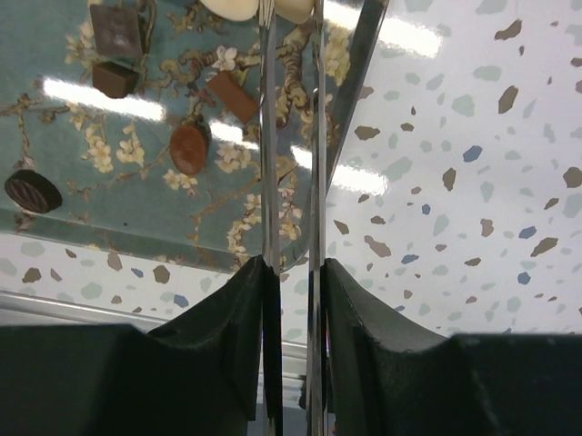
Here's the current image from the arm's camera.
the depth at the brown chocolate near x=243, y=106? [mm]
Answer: 234 mm
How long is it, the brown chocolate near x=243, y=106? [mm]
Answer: 33 mm
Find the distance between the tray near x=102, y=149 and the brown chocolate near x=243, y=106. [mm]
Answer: 112 mm
